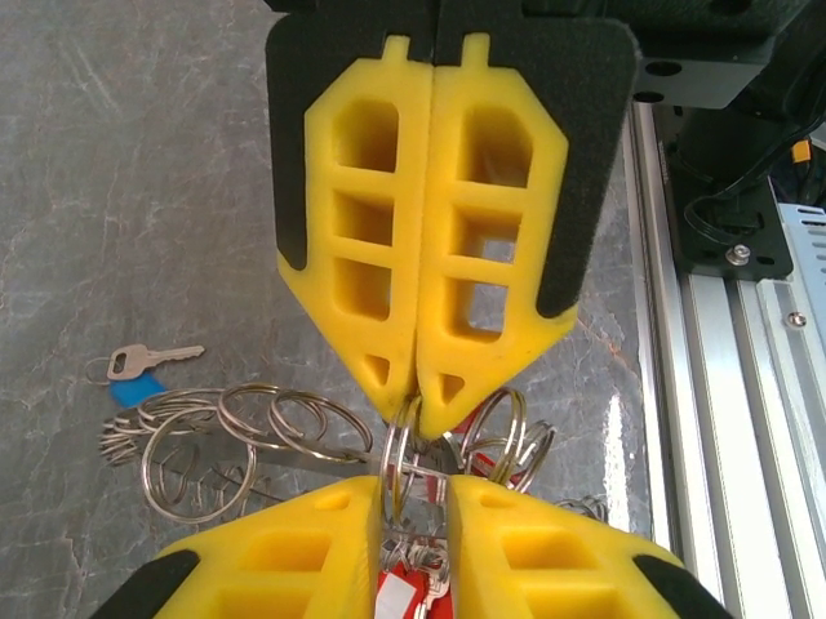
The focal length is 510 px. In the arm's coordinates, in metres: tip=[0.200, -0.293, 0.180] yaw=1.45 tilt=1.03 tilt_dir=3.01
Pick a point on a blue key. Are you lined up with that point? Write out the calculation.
Blue key: pixel (136, 372)
Where the gripper would land, going straight down: (411, 582)
Error right in the picture ≈ -0.158 m
Error up in the picture ≈ 0.106 m
Picture right, in the arm's axes = (cos(yaw), sin(yaw)) = (cos(1.45), sin(1.45)) = (0.121, 0.993)
Picture up, in the arm's axes = (-sin(yaw), cos(yaw)) = (-0.993, 0.121)
Move = error right * picture right + error up * picture up = -0.158 * (0.121, 0.993) + 0.106 * (-0.993, 0.121) = (-0.124, -0.144) m
Goal = tip + move = (0.200, -0.293) + (-0.124, -0.144) = (0.076, -0.437) m
Length of the move = sqrt((-0.124)^2 + (-0.144)^2) = 0.190 m
Lined up (within 0.02 m)? 0.190 >= 0.02, so no
